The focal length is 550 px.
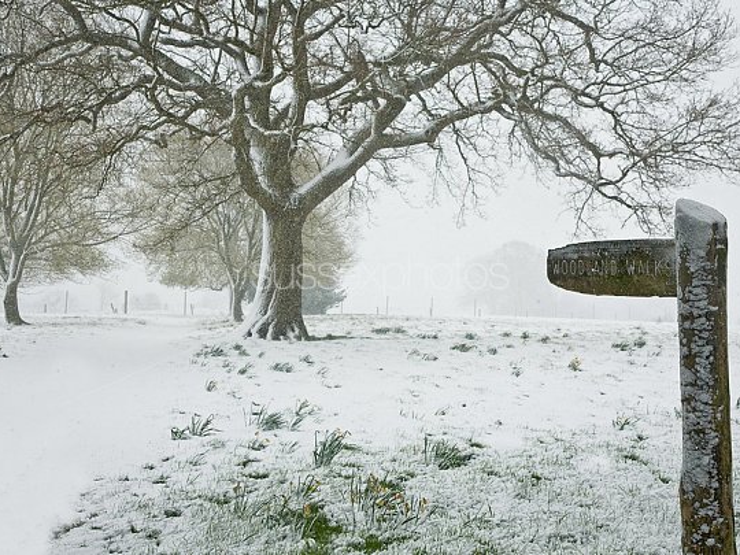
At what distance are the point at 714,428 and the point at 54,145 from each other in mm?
16359

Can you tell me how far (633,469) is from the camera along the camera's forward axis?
375 cm

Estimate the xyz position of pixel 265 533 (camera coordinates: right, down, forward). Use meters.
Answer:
(-0.50, 1.22, 2.65)

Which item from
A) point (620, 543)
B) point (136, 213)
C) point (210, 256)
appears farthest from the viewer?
point (210, 256)

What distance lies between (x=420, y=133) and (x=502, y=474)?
10218 millimetres

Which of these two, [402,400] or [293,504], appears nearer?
[293,504]

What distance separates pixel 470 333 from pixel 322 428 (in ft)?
30.3

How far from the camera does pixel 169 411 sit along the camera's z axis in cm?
525

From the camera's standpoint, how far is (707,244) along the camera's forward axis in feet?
6.06

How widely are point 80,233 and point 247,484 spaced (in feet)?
73.6

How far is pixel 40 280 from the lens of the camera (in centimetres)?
3326

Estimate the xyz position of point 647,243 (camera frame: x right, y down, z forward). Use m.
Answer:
(1.07, -0.13, 2.09)

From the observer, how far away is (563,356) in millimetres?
9543

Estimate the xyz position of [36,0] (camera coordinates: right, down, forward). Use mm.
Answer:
(-6574, -5460, 11077)

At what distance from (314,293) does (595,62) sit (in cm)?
2178

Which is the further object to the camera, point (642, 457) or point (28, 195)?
point (28, 195)

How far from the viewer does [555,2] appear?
10.4 metres

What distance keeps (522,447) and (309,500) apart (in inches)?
80.1

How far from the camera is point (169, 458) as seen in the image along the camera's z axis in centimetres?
393

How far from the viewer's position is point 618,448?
14.0ft

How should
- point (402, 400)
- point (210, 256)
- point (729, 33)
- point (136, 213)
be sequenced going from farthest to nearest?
point (210, 256) > point (136, 213) > point (729, 33) > point (402, 400)

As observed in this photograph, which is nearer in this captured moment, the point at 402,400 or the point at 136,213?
the point at 402,400

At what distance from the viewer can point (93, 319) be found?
24420 mm
